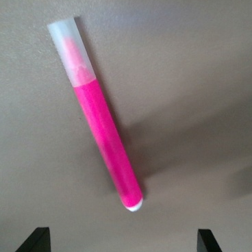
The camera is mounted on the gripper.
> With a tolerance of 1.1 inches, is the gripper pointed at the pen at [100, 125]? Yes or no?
no
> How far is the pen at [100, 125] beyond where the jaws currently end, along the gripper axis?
0.4 inches
